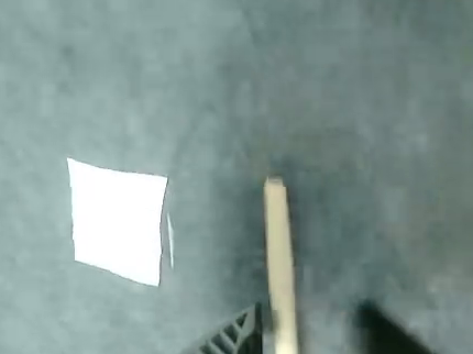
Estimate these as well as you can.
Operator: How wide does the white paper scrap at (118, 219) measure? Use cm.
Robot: 2.0 cm.
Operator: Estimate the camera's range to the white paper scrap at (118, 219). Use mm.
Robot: 103 mm.
